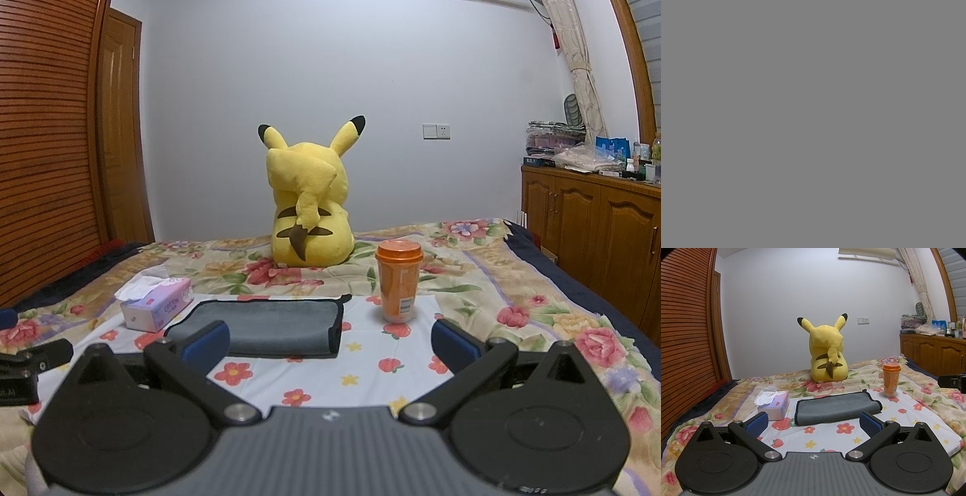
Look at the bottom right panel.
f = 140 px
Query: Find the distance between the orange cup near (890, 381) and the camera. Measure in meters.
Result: 0.528
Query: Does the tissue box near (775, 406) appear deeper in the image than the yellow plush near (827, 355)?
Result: No
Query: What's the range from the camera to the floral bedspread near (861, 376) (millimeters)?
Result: 908
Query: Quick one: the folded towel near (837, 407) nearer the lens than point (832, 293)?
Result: Yes
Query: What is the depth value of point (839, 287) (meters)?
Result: 1.600
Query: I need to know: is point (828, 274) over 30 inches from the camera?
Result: Yes
